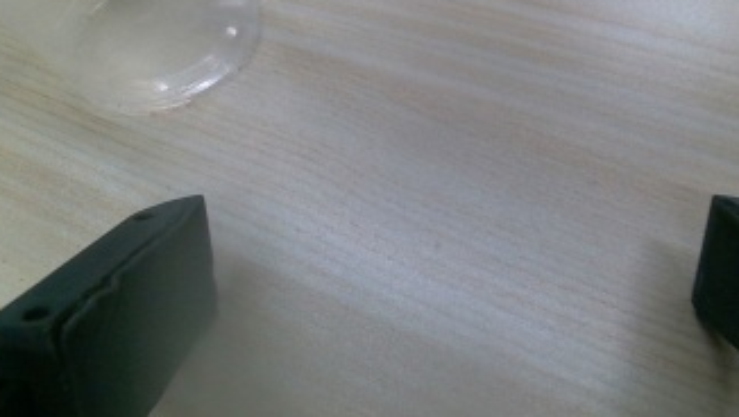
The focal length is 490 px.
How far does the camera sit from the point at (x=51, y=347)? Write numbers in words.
Fifty-seven millimetres.
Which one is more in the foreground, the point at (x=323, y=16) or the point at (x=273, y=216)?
The point at (x=273, y=216).
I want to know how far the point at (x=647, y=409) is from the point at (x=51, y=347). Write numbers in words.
Ninety-seven millimetres.
